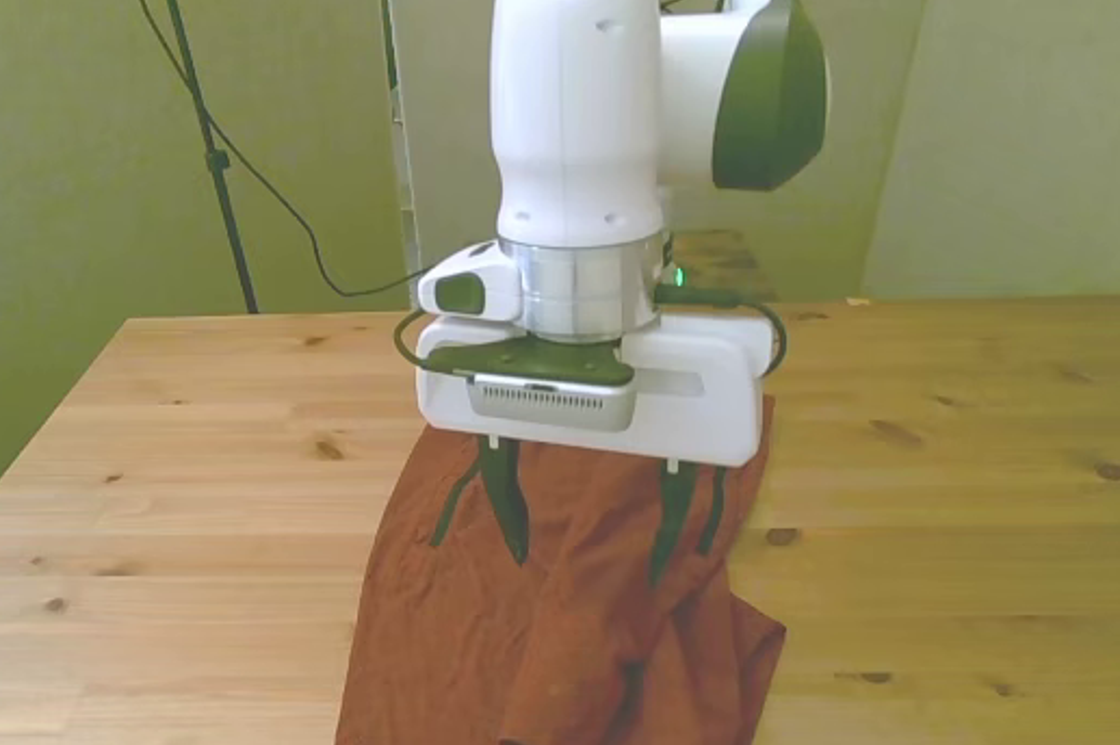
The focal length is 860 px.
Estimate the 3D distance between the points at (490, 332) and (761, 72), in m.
0.20
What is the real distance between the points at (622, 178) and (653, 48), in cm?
6.1
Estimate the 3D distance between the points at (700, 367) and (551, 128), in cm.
14.5
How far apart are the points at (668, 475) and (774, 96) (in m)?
0.21
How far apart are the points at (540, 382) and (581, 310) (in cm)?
6.6
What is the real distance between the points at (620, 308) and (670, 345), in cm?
3.5
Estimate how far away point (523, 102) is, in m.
0.40
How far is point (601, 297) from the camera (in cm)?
42.8
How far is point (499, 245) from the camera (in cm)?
44.9
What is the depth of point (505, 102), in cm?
40.7
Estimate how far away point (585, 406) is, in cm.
47.8
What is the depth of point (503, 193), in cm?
43.8
